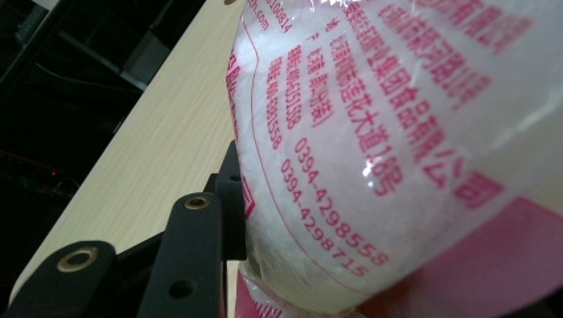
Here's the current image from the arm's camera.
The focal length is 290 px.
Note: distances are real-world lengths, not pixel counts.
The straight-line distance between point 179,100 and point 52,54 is 144.8cm.
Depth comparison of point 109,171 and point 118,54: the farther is point 118,54.
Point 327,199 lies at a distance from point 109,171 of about 42.4cm.
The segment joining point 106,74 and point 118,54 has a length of 18.6cm.
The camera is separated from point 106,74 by 154.3cm.
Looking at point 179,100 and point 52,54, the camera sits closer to point 179,100.
